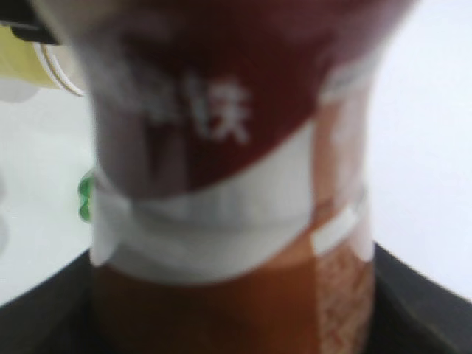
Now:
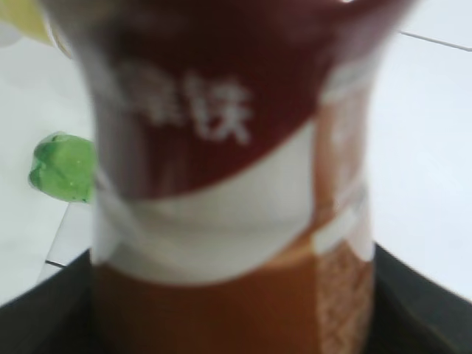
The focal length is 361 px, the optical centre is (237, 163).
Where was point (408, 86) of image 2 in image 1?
[440, 27]
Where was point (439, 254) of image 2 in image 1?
out of view
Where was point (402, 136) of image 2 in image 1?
[447, 81]
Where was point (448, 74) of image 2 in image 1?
out of view
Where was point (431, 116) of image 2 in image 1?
out of view
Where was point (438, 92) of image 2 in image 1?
out of view
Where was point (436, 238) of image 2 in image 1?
out of view
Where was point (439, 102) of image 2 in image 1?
out of view
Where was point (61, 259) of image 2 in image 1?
hidden
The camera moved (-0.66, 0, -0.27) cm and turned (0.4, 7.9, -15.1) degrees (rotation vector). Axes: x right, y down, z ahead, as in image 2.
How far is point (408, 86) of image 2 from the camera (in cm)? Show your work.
In image 1: (440, 27)
Lens distortion: small
Corrected for the turn = (440, 27) rotated by (-0.4, -7.9, 15.1) degrees = (404, 86)
Parallax in x = 404 - 408 = -4 px, too small to triangulate
Depth by eye ~ 43.8 cm
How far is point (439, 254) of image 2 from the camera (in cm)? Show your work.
In image 1: out of view, so can't triangulate
Depth by eye ~ 41.1 cm
